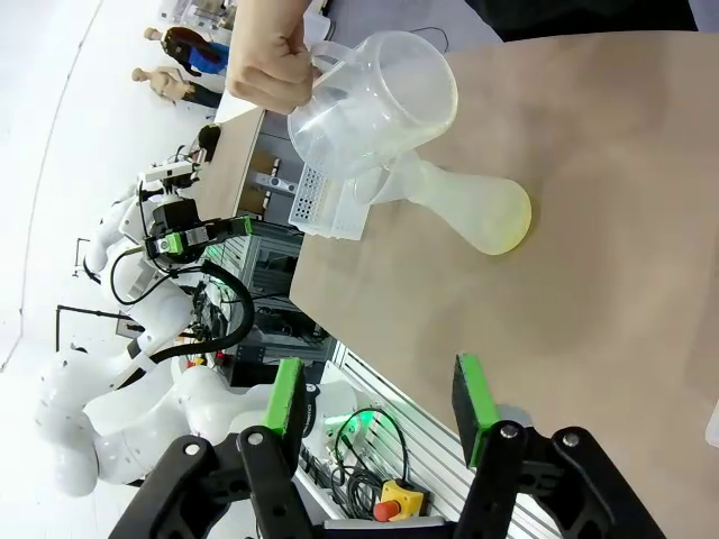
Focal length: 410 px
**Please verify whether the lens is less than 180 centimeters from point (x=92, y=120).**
no

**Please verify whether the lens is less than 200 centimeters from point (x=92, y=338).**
no

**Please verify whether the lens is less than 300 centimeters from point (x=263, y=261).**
yes

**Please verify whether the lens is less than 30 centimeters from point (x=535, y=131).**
no

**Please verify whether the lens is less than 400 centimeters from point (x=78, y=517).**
yes

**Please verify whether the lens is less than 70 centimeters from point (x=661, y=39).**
yes

